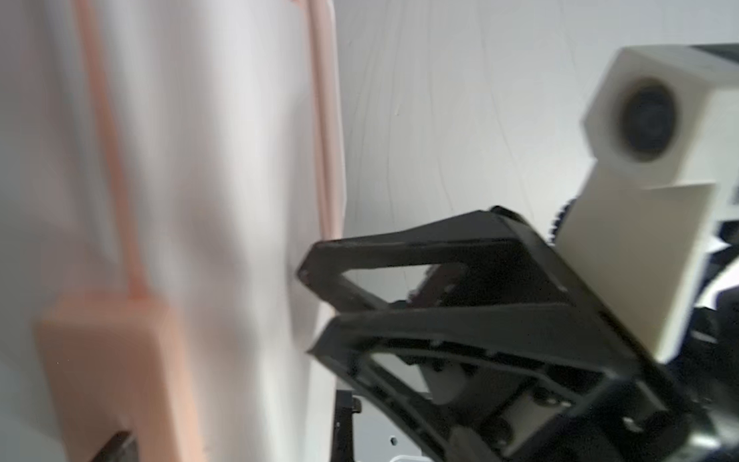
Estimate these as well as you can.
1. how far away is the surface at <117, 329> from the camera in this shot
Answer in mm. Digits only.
80
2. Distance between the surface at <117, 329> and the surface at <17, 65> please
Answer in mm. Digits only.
48
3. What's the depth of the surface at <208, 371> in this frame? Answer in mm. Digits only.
94
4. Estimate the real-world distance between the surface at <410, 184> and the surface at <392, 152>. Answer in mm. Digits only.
48
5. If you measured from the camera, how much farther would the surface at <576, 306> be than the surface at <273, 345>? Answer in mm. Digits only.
49
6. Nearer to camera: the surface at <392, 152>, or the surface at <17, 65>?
surface at <17, 65>
